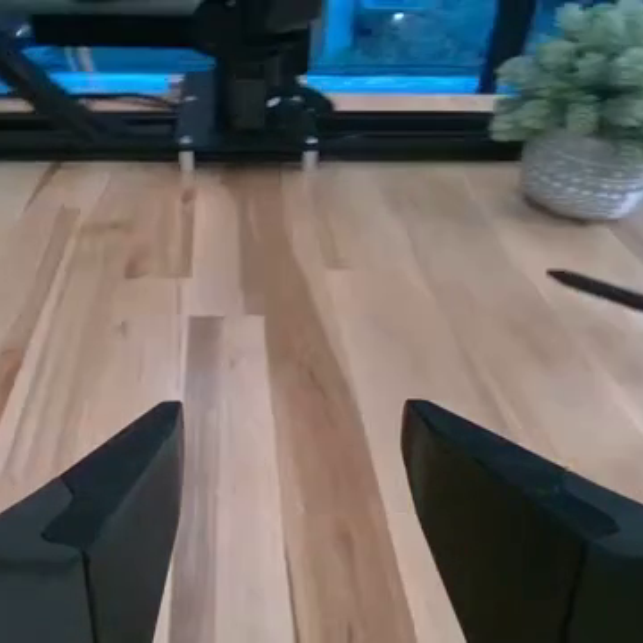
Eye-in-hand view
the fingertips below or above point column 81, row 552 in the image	Above.
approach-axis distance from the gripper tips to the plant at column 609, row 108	12 inches.
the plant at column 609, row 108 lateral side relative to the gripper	Right.
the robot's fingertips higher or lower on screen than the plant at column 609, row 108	Lower.
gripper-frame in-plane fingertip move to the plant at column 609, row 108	Right 9 inches; up 2 inches.
